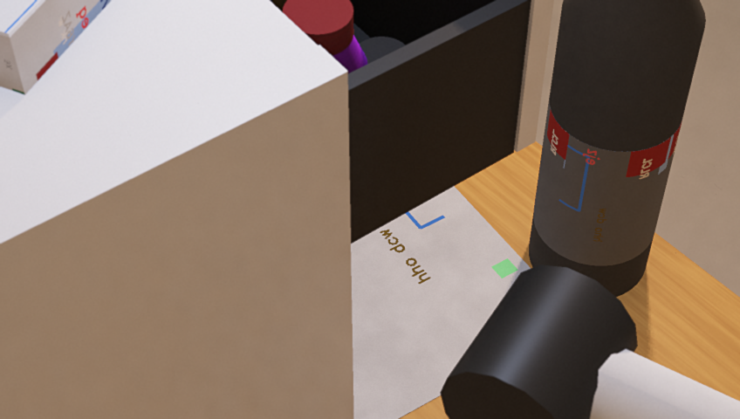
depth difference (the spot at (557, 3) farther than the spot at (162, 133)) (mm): 1825
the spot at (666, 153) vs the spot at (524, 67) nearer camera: spot at (524, 67)
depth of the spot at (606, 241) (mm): 906
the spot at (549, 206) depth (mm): 913
